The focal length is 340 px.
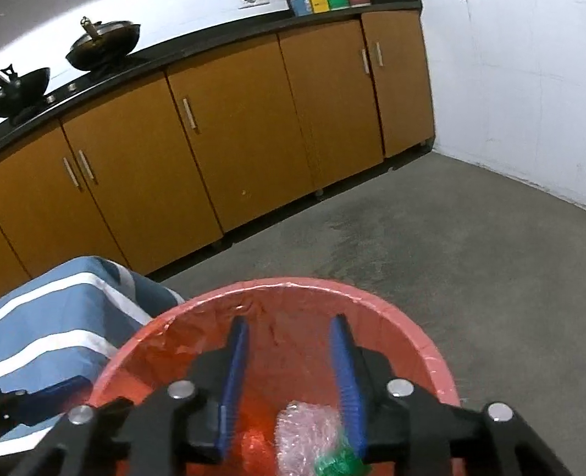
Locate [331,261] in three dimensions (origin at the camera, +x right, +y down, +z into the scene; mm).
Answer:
(129, 77, 1117)

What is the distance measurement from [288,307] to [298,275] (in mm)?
787

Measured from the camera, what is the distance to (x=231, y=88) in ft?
3.484

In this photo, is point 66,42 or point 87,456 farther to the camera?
point 66,42

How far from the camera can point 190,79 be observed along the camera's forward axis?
986 mm

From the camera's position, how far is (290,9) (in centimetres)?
151.0

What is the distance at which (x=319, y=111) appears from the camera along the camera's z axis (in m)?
1.247

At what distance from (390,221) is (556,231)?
640mm

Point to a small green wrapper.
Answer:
(339,470)

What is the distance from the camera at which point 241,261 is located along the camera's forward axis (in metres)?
1.234

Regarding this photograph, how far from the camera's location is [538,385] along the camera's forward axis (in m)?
0.551

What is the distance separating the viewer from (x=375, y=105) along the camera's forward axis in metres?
1.344

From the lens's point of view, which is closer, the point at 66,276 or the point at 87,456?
the point at 87,456

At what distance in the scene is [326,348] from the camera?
317mm

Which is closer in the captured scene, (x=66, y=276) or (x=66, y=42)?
(x=66, y=276)

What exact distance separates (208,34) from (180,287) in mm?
1202

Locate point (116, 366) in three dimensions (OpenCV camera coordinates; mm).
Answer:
(-153, 111, 249)

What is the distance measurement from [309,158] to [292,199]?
0.589 ft
